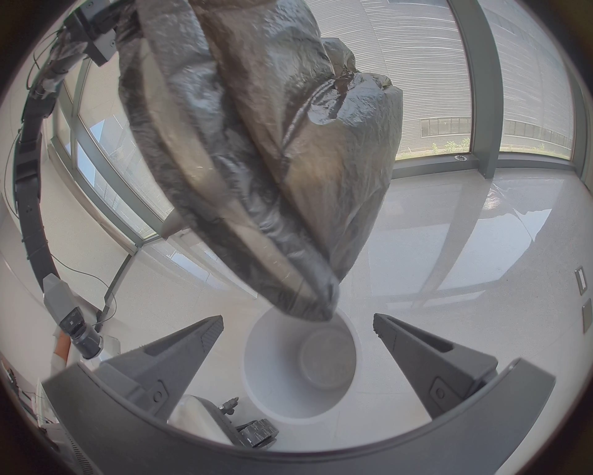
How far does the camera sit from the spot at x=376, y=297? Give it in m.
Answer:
Depth: 0.444 m.
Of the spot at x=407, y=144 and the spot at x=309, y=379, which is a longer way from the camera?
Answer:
The spot at x=407, y=144, it's more distant.
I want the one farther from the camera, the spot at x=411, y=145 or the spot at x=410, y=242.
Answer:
That's the spot at x=411, y=145.
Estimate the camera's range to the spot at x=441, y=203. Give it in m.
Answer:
Estimated at 0.530 m.
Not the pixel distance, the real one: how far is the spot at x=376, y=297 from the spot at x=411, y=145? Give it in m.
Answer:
They're about 0.786 m apart.
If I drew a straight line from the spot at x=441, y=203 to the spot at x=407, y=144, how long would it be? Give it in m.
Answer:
Best guess: 0.364 m.
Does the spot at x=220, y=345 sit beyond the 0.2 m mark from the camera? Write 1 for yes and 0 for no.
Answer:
1
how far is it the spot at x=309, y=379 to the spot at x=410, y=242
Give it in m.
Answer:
The distance is about 0.554 m.
